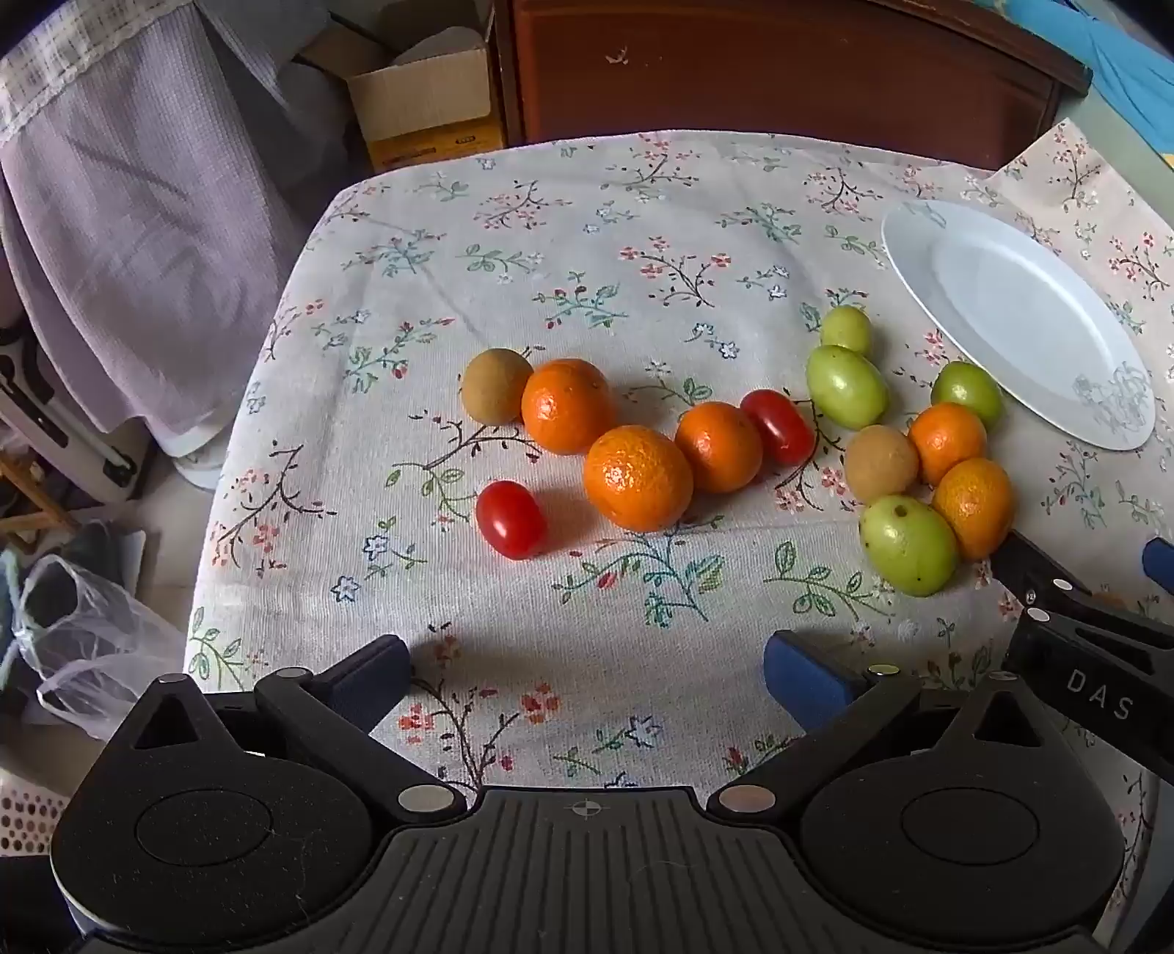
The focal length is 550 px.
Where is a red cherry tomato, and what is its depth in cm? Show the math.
Pixel: (511, 521)
Edge pixels: (490, 484), (529, 556)
Size in pixels = √((529 − 490)² + (556 − 484)²) = 82 px
Actual size ≈ 2.5 cm
Depth = focal length × actual size ÷ size in pixels = 550 × 2.5 ÷ 82 = 16.8 cm
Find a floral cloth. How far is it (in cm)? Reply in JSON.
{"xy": [687, 263], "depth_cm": 24.6}
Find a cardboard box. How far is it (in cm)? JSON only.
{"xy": [425, 107], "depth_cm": 36.7}
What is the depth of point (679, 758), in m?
0.137
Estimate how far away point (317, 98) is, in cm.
32.6
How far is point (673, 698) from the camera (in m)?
0.146
